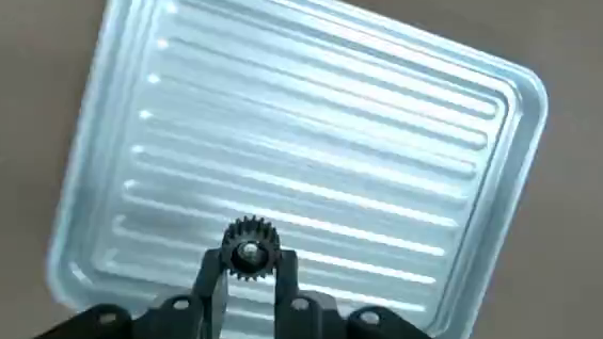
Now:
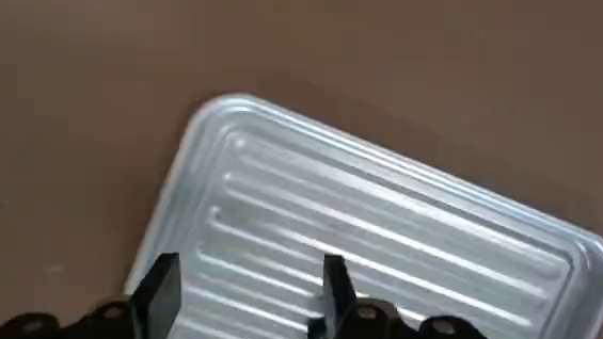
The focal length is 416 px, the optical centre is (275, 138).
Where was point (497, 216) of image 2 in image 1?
[436, 61]
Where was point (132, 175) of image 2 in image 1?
[62, 54]
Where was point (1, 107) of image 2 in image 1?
out of view
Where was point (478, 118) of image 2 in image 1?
out of view
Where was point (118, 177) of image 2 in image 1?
[47, 58]
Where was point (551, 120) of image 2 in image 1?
out of view
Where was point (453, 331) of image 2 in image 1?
on the gripper
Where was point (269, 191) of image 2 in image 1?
[209, 55]
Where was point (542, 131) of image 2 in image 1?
out of view
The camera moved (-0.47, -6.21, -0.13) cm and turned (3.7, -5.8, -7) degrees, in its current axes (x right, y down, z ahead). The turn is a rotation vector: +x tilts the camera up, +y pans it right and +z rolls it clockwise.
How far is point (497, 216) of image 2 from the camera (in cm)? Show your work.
Same point in image 1: (436, 61)
Lens distortion: small
Without the rotation = (436, 61) rotated by (-3.7, 5.8, 7) degrees = (492, 109)
Parallax in y = 109 - 216 = -107 px
Pixels from centre = 109 - 138 = -29 px
Depth = (focal length * move down - pixels from centre * move ahead) / parallax = (416 * (-6.21) - (-29) * (-0.13)) / (-107) = (-2583.36 - 3.77) / (-107) = -2587.13 / (-107) = 24.2 cm
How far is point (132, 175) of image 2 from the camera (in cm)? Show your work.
Same point in image 1: (62, 54)
Lens distortion: small
Without the rotation = (62, 54) rotated by (-3.7, 5.8, 7) degrees = (124, 63)
Parallax in y = 63 - 175 = -112 px
Pixels from centre = 63 - 138 = -75 px
Depth = (focal length * move down - pixels from centre * move ahead) / parallax = (416 * (-6.21) - (-75) * (-0.13)) / (-112) = (-2583.36 - 9.75) / (-112) = -2593.11 / (-112) = 23.2 cm
